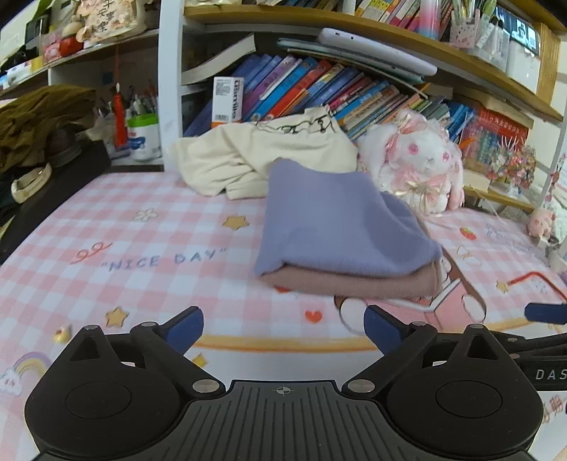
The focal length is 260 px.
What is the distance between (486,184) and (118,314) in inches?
28.70

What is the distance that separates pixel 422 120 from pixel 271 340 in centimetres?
38.9

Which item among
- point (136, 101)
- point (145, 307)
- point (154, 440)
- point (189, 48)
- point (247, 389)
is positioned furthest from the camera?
point (136, 101)

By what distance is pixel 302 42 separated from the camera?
37.7 cm

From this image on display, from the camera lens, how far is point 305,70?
0.43 metres

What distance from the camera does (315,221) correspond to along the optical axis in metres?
0.27

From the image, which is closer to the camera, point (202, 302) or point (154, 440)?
point (154, 440)

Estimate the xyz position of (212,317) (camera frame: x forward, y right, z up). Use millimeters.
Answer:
(225, -65, -66)

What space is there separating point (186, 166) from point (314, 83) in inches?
11.53

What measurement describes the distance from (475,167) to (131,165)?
807mm

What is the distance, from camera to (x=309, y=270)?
24.1 centimetres

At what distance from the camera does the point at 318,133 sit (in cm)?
45.3

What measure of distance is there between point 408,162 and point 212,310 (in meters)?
0.36

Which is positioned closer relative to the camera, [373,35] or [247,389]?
[247,389]

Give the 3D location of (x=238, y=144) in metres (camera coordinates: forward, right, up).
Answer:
(0.421, -0.078, 0.168)

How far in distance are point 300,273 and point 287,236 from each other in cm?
3.6

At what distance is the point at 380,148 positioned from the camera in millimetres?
399

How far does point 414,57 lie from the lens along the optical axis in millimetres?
322

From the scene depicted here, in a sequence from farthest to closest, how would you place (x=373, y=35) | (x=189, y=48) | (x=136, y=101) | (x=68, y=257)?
1. (x=136, y=101)
2. (x=189, y=48)
3. (x=373, y=35)
4. (x=68, y=257)

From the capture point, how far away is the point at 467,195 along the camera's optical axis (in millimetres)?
497

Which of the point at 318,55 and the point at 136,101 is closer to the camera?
the point at 318,55

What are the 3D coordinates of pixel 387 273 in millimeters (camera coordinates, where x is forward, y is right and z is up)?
(230, 94, -27)

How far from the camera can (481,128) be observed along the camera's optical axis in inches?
17.59
